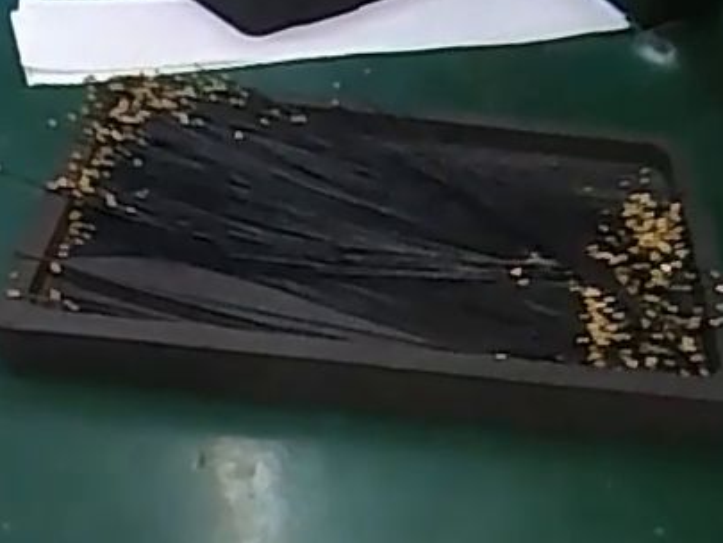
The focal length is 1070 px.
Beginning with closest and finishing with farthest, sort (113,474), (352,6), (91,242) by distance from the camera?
1. (113,474)
2. (91,242)
3. (352,6)

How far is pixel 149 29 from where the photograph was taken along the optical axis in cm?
53.6

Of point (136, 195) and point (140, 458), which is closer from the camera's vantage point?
point (140, 458)

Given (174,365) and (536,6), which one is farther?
(536,6)

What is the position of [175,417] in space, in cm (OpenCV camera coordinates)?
(-6.0, 4.7, 34.9)

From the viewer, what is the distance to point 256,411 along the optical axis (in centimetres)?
34.6

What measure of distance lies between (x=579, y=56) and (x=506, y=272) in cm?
18.8

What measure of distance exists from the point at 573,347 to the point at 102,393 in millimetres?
155

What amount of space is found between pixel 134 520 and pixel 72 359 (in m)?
0.060

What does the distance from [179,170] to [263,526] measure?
15.8cm

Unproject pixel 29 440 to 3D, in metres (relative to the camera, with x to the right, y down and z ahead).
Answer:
(-0.105, 0.053, 0.341)

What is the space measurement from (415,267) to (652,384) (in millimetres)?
93

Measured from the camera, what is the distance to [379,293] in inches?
14.67

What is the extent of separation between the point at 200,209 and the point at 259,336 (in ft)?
0.251

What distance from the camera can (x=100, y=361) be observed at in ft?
1.132

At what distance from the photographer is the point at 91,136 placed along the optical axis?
42.1 cm

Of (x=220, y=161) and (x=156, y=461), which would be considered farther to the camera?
(x=220, y=161)

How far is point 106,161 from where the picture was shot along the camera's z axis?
0.415 meters

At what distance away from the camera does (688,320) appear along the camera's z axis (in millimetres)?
366

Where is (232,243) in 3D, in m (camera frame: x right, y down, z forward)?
(-0.047, -0.010, 0.391)

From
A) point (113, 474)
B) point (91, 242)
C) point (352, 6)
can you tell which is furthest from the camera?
point (352, 6)

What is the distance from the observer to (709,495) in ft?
1.087

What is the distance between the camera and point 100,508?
31.8 cm
